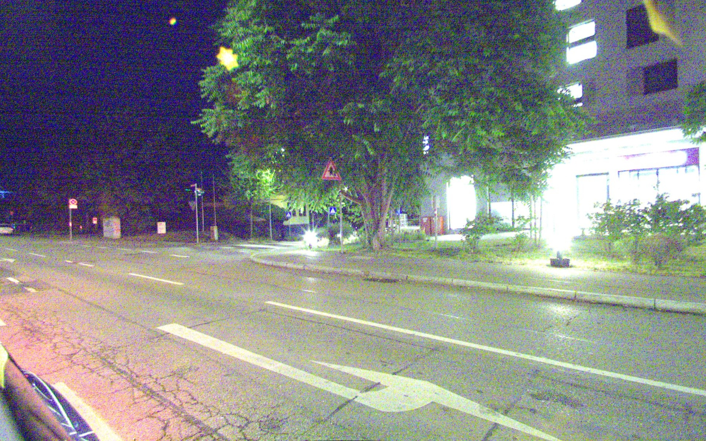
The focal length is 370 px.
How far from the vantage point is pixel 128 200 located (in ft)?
90.4

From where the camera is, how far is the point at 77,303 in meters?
6.60

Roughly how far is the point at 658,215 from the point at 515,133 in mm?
4477

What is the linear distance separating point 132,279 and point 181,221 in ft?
125

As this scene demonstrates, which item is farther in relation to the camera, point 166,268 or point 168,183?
point 168,183

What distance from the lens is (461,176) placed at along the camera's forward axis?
1287cm

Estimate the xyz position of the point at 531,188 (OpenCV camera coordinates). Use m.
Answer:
(5.12, -0.83, 10.23)

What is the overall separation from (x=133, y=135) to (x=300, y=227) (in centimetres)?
2233

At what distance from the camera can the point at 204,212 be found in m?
43.0

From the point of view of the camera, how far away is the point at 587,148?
17.6 m

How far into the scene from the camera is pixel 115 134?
95.2 feet

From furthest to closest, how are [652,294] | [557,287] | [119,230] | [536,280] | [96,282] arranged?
[119,230], [96,282], [536,280], [557,287], [652,294]

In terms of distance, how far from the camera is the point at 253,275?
9.60 m

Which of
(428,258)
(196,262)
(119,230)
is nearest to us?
(428,258)

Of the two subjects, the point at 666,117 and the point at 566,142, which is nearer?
the point at 566,142

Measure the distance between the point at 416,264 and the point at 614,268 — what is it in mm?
4365

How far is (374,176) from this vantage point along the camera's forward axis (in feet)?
41.3

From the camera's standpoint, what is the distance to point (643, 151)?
16685 millimetres

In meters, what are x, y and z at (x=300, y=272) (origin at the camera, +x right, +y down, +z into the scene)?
(-1.32, 1.43, 10.18)

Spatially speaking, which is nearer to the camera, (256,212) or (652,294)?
(652,294)

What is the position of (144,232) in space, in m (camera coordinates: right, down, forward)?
(-16.79, 1.04, 30.29)

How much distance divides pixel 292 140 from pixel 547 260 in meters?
8.41

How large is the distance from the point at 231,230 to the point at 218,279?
30.7 meters
